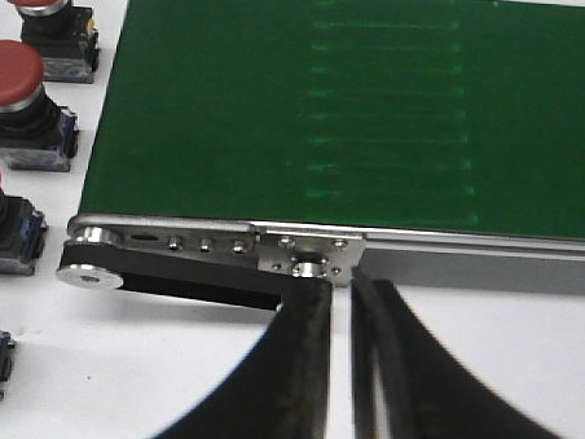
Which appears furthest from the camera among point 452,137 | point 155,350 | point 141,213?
point 155,350

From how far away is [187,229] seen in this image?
0.285 metres

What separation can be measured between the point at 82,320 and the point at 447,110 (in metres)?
0.215

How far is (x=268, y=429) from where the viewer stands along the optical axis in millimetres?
72

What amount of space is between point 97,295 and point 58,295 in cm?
1.9

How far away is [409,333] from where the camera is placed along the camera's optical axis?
0.097 m

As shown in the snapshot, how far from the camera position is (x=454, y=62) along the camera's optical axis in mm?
330

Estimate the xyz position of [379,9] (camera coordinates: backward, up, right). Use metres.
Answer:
(-0.343, 0.116, 0.048)

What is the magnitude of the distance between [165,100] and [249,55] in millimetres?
50

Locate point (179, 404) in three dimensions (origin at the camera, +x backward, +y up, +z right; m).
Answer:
(-0.322, -0.090, -0.055)

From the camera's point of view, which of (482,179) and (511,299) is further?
(511,299)

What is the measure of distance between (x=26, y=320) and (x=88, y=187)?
89mm

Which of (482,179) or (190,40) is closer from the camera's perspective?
(482,179)

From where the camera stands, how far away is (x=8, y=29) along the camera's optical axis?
1.353ft

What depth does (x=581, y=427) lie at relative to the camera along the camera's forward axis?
322 mm

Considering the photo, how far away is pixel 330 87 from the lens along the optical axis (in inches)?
12.64

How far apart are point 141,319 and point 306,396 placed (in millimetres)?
268

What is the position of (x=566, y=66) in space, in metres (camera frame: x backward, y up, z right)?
(-0.331, 0.083, 0.148)

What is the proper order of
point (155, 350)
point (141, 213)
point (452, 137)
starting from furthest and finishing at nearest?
point (155, 350), point (452, 137), point (141, 213)

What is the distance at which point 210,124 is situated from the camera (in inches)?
12.16

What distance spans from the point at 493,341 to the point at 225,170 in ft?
0.558

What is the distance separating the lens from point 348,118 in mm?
313
